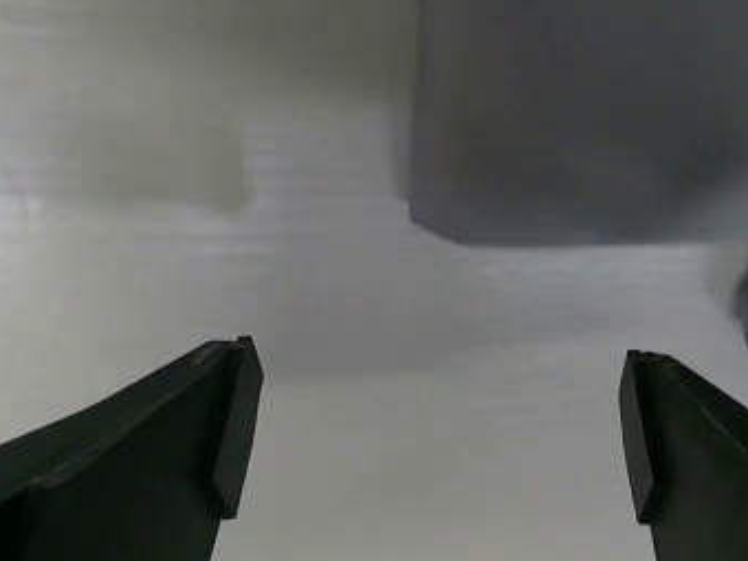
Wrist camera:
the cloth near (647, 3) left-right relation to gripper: right
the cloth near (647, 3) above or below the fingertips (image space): above
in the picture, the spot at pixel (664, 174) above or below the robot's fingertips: above
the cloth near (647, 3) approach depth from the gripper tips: 6 centimetres
